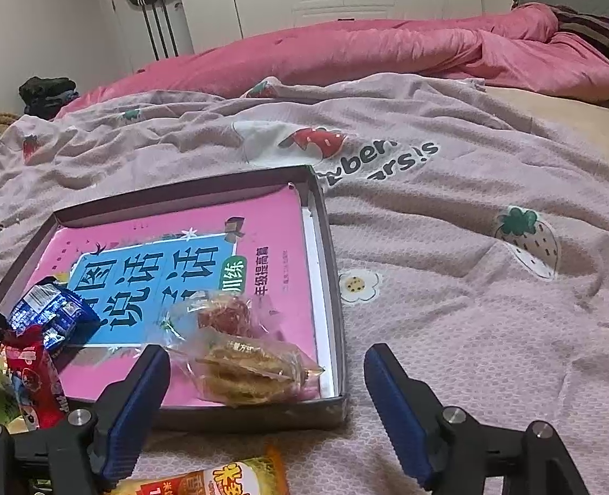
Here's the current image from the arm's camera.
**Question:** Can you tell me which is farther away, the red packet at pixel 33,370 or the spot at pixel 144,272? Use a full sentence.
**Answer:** Between the red packet at pixel 33,370 and the spot at pixel 144,272, the more distant from the lens is the spot at pixel 144,272.

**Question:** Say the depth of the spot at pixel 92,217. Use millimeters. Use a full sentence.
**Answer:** The camera sees the spot at pixel 92,217 at a depth of 320 millimeters.

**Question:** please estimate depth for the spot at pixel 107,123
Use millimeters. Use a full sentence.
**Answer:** The distance from the camera to the spot at pixel 107,123 is 533 millimeters.

